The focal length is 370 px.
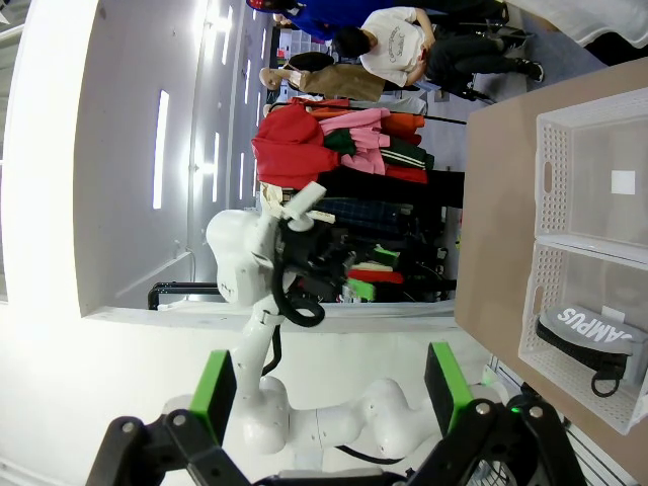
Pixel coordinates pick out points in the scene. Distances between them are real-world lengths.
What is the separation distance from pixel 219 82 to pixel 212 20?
87.8 centimetres

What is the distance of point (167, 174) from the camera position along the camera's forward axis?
3.098 m

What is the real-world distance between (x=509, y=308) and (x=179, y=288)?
6.032 feet

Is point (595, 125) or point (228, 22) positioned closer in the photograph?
point (595, 125)

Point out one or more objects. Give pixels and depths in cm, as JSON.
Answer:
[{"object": "pouch", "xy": [592, 329], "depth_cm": 43.3}]

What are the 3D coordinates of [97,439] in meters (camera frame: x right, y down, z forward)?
(-1.501, 1.265, 1.869)

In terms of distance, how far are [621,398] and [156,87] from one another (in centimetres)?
325.0

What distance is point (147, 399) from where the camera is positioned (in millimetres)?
1850

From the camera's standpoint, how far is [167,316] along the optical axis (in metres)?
1.975

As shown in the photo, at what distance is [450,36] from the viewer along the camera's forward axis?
1.726m

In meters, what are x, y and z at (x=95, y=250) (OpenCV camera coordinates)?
(-1.393, 0.011, 1.942)

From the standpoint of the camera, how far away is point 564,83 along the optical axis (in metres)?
0.514

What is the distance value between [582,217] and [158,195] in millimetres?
3086

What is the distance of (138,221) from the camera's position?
2554 millimetres

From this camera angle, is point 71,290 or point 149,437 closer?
point 149,437

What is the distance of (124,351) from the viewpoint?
1.802m

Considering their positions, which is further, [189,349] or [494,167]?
[189,349]

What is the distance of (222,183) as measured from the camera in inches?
198.54
